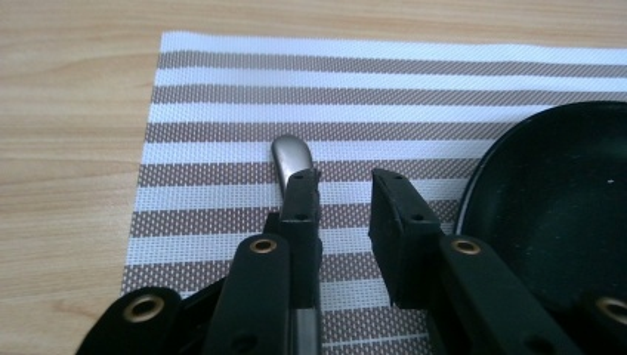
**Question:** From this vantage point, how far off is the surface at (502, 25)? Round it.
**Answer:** 21 centimeters

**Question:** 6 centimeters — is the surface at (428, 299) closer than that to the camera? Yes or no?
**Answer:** no

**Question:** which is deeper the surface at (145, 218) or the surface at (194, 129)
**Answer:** the surface at (194, 129)

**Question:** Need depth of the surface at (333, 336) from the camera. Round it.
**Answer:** 12 centimeters

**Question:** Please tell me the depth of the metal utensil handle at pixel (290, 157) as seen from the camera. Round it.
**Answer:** 15 centimeters

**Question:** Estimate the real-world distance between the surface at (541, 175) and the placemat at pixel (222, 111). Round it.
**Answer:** 16 centimeters

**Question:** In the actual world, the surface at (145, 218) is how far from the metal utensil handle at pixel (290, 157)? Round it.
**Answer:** 7 centimeters

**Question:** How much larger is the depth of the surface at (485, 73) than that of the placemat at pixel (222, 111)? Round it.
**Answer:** 3 centimeters

